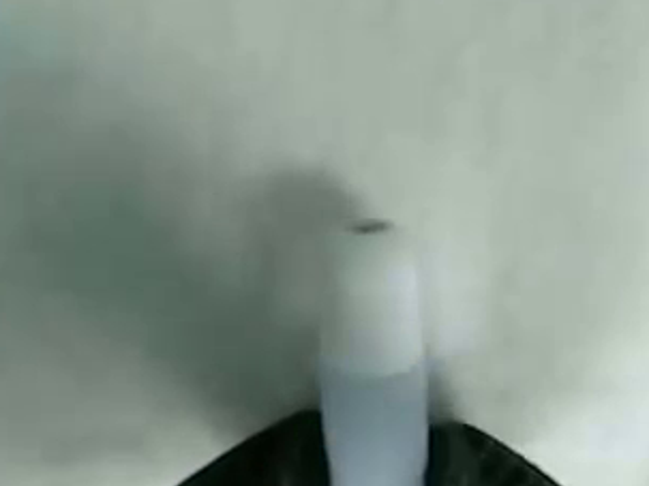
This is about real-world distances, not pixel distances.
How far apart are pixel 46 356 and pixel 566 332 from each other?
0.07 meters

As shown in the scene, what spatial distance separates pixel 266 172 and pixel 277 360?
0.082 ft

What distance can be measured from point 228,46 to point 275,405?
0.05 metres

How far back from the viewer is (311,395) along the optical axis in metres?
0.13

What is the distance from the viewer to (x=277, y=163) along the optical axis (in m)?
0.12

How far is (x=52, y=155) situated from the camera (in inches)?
4.61

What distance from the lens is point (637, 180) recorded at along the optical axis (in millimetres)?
114

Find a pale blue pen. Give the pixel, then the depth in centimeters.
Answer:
(375, 322), 12.1 centimeters

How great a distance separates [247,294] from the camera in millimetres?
122

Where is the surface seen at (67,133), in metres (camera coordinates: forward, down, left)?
(0.116, -0.012, 0.029)

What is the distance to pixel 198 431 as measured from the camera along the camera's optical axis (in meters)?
0.13

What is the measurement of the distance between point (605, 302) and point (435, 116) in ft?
0.10

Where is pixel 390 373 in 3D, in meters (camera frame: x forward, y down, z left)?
(0.123, 0.017, -0.008)

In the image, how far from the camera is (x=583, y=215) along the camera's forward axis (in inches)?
4.55

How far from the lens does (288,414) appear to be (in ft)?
0.41
